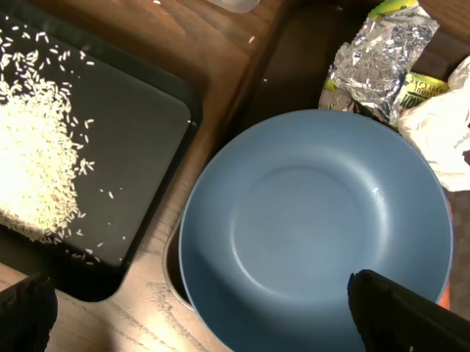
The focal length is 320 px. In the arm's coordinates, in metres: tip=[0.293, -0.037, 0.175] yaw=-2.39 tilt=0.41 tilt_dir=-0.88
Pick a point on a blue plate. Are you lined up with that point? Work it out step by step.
Blue plate: pixel (318, 204)
Spot straight below the gripper: (194, 213)
Error right in the image ≈ 0.108 m
Error up in the image ≈ 0.003 m
Image right, in the arm's axes = (cos(yaw), sin(yaw)) = (cos(-2.39), sin(-2.39)) = (-0.731, -0.683)
Image up, in the arm's axes = (-sin(yaw), cos(yaw)) = (0.683, -0.731)
Move = error right × image right + error up × image up = 0.108 × (-0.731, -0.683) + 0.003 × (0.683, -0.731) = (-0.077, -0.076) m
New position = tip + move = (0.293, -0.037) + (-0.077, -0.076) = (0.216, -0.113) m
Distance to move = √((-0.077)² + (-0.076)²) = 0.108 m
Lined up (within 0.02 m)? 0.108 ≥ 0.02, so no
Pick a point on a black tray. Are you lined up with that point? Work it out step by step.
Black tray: pixel (142, 104)
Spot straight below the gripper: (194, 213)
Error right in the image ≈ -0.046 m
Error up in the image ≈ 0.087 m
Image right, in the arm's axes = (cos(yaw), sin(yaw)) = (cos(-2.39), sin(-2.39)) = (-0.731, -0.683)
Image up, in the arm's axes = (-sin(yaw), cos(yaw)) = (0.683, -0.731)
Move = error right × image right + error up × image up = -0.046 × (-0.731, -0.683) + 0.087 × (0.683, -0.731) = (0.093, -0.032) m
New position = tip + move = (0.293, -0.037) + (0.093, -0.032) = (0.386, -0.069) m
Distance to move = √(0.093² + (-0.032)²) = 0.098 m
Lined up (within 0.02 m)? 0.098 ≥ 0.02, so no
